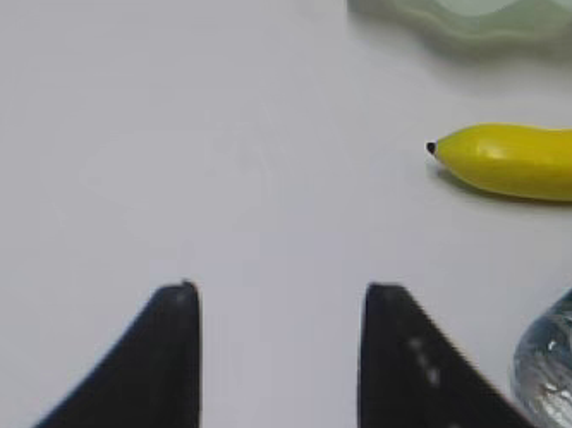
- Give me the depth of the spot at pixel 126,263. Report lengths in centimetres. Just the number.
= 42.1
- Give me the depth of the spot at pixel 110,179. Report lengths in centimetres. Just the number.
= 45.3
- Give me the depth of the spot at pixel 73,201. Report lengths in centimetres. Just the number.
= 44.3
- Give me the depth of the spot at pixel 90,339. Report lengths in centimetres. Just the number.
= 39.8
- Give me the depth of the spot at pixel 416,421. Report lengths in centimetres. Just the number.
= 8.8
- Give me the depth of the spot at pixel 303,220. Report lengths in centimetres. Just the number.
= 43.8
